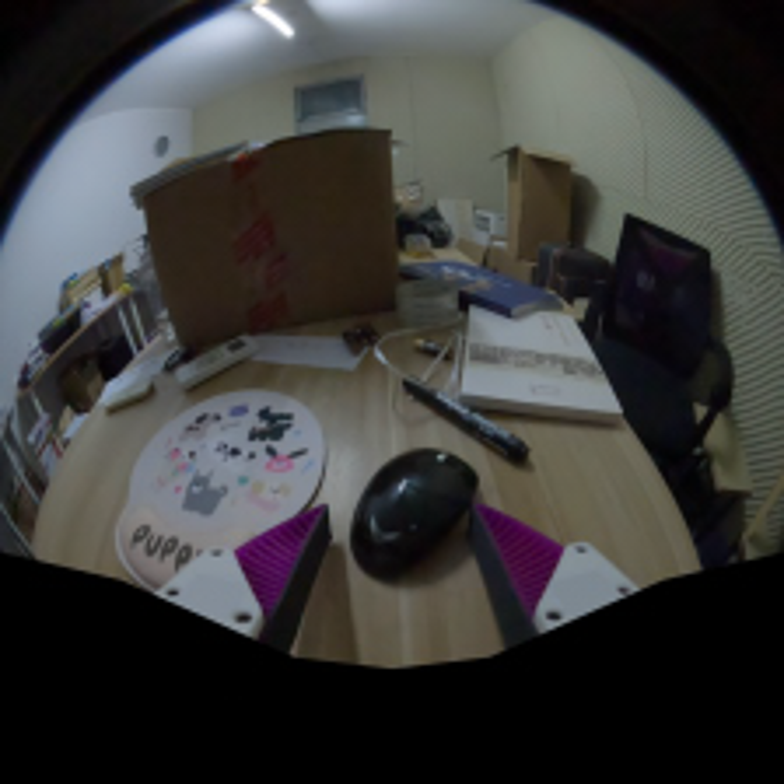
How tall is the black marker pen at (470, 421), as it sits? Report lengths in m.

0.015

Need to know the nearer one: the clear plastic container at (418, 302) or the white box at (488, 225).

clear plastic container

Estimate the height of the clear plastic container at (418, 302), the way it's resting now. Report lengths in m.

0.051

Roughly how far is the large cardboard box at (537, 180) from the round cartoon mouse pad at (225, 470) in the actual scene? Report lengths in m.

2.143

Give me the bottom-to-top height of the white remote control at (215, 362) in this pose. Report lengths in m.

0.019

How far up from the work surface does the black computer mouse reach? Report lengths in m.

0.039

